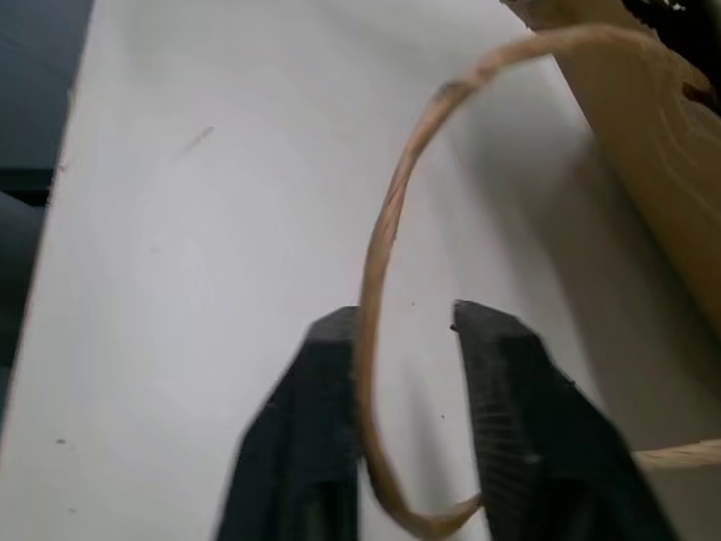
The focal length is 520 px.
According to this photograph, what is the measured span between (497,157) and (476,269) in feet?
0.176

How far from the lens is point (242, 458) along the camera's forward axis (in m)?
0.065

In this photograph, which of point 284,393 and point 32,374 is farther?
point 32,374

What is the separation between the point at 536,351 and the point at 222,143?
0.149 m

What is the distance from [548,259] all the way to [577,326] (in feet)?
0.087

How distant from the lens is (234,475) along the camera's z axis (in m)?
0.064

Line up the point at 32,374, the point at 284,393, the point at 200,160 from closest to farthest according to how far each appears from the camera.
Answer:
1. the point at 284,393
2. the point at 32,374
3. the point at 200,160

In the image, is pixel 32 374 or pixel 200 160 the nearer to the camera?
pixel 32 374

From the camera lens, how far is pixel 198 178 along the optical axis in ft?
0.595

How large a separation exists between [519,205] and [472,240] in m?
0.027

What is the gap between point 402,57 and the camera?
0.745 feet

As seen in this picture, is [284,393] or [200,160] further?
[200,160]

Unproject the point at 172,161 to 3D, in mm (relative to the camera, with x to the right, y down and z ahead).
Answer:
(-66, -38, 182)

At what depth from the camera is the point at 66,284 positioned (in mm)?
153

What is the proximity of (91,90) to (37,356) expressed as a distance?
10.1 cm

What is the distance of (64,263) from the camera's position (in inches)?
6.14

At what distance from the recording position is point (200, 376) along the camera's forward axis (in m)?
0.146

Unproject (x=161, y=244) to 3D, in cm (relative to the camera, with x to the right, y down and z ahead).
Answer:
(-6.4, -0.8, 16.6)

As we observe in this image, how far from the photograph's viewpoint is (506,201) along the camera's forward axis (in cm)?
19.6

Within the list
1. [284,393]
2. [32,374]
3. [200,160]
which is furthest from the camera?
[200,160]

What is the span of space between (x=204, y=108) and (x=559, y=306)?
0.147 metres

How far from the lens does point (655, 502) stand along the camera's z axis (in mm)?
62

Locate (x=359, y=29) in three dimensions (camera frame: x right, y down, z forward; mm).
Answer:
(0, -106, 230)
